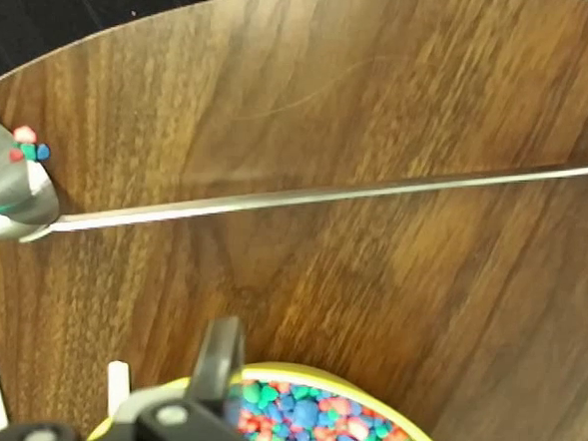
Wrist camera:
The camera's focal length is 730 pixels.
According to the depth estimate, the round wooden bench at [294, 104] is 30.3 centimetres from the camera.
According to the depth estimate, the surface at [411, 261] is 31.7 centimetres from the camera.
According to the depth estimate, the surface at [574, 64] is 28.8 centimetres from the camera.
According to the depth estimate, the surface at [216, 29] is 29.8 centimetres from the camera.
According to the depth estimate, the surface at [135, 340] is 34.0 centimetres from the camera.
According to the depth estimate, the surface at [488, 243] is 31.2 centimetres from the camera.
